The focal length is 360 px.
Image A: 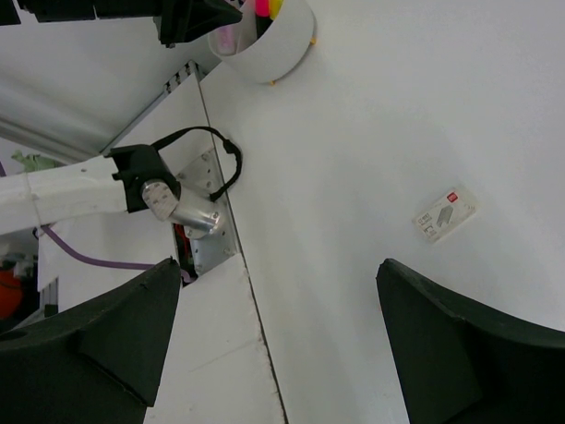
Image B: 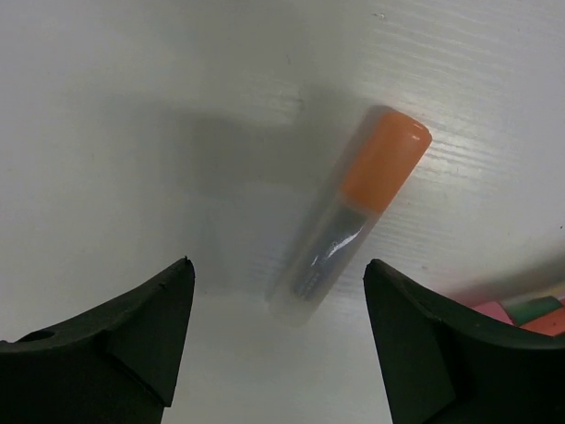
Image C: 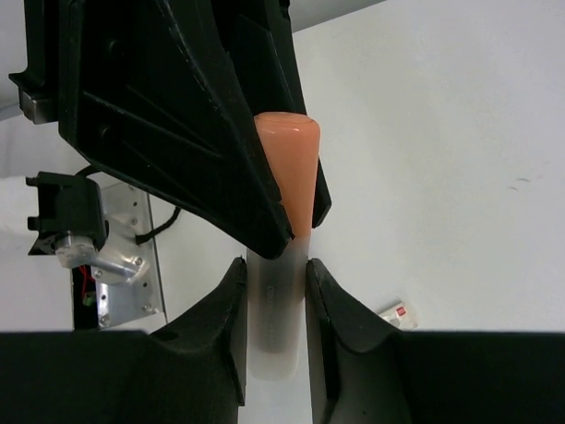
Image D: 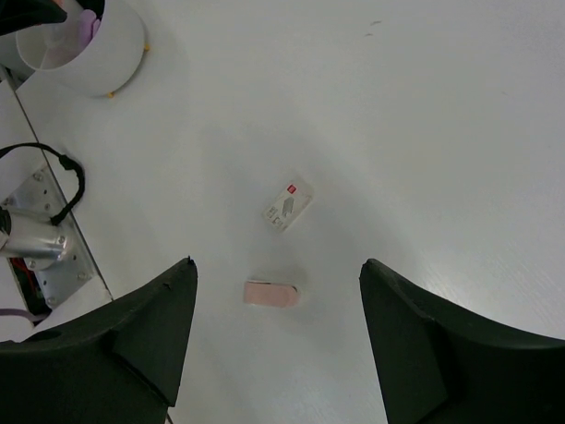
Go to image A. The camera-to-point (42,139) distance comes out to 28 in.
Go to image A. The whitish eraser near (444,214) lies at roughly 14 in from the camera.
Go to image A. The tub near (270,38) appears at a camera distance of 19 in.
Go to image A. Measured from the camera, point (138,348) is 4 in away.
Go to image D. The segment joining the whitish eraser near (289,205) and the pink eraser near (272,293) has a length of 4 in.
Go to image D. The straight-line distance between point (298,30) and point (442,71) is 7 in.
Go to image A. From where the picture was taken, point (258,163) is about 22 in away.
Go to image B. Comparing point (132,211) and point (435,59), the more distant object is point (132,211).
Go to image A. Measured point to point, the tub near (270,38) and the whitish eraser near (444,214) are 13 in apart.
